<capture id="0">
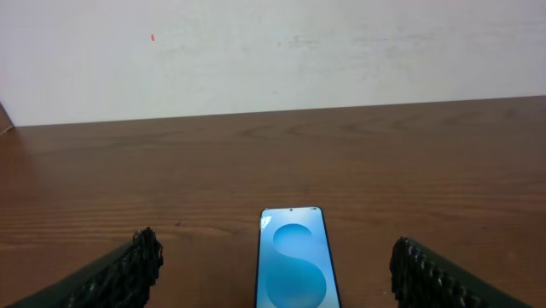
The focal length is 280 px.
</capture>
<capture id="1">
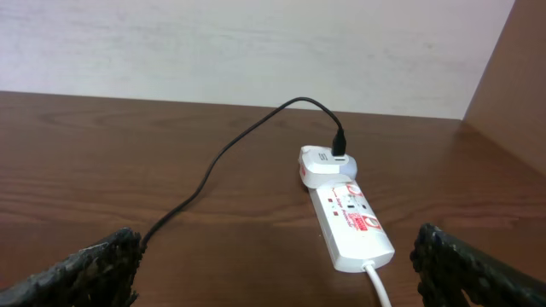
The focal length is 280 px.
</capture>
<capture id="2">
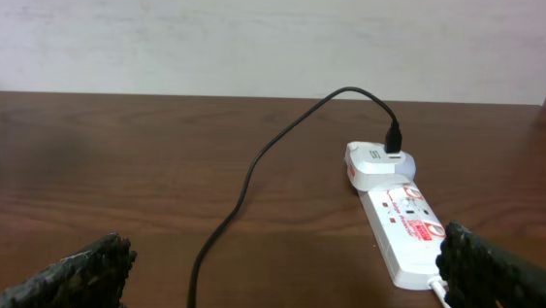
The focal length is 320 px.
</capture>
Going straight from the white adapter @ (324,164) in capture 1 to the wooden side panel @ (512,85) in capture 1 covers 49 centimetres.
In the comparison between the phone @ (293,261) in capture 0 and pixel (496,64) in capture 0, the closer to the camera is the phone @ (293,261) in capture 0.
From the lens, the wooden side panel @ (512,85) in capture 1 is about 55 centimetres away.
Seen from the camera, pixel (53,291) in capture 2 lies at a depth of 7 centimetres.
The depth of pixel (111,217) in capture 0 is 35 centimetres.
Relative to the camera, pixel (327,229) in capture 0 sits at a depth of 32 centimetres.
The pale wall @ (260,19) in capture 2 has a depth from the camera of 54 centimetres.
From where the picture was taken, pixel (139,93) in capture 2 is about 61 centimetres away.
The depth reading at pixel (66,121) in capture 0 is 60 centimetres.
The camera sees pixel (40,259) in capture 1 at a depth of 26 centimetres.
